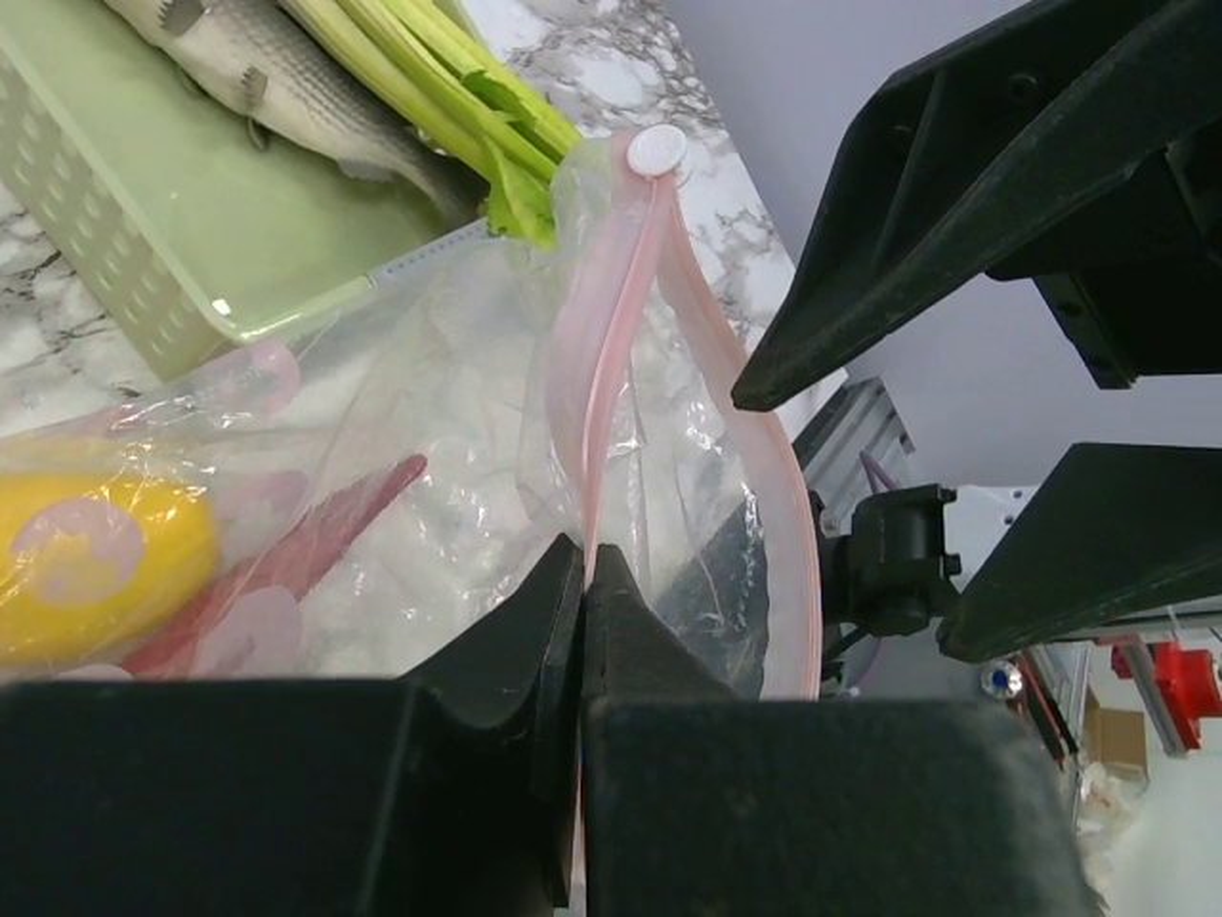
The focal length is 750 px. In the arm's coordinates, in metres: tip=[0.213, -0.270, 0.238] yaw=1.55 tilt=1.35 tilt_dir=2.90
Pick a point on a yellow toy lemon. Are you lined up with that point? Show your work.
Yellow toy lemon: pixel (104, 553)
Spot straight below the gripper: (228, 666)
Error right in the image ~ -0.057 m
Error up in the image ~ 0.028 m
Image right, in the arm's axes = (cos(yaw), sin(yaw)) = (cos(1.55), sin(1.55)) = (0.021, 1.000)
Image up, in the arm's axes = (-sin(yaw), cos(yaw)) = (-1.000, 0.021)
Move = error right * image right + error up * image up = -0.057 * (0.021, 1.000) + 0.028 * (-1.000, 0.021) = (-0.029, -0.056) m
Goal = tip + move = (0.213, -0.270) + (-0.029, -0.056) = (0.184, -0.326) m
Length of the move = sqrt((-0.029)**2 + (-0.056)**2) = 0.063 m
Lined up (within 0.02 m)? 0.063 >= 0.02, so no
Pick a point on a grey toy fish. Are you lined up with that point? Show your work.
Grey toy fish: pixel (239, 48)
Spot straight below the gripper: (228, 666)
Error right in the image ~ -0.056 m
Error up in the image ~ 0.256 m
Image right, in the arm's axes = (cos(yaw), sin(yaw)) = (cos(1.55), sin(1.55)) = (0.021, 1.000)
Image up, in the arm's axes = (-sin(yaw), cos(yaw)) = (-1.000, 0.021)
Move = error right * image right + error up * image up = -0.056 * (0.021, 1.000) + 0.256 * (-1.000, 0.021) = (-0.257, -0.051) m
Goal = tip + move = (0.213, -0.270) + (-0.257, -0.051) = (-0.044, -0.321) m
Length of the move = sqrt((-0.257)**2 + (-0.051)**2) = 0.262 m
Lined up (within 0.02 m)? 0.262 >= 0.02, so no
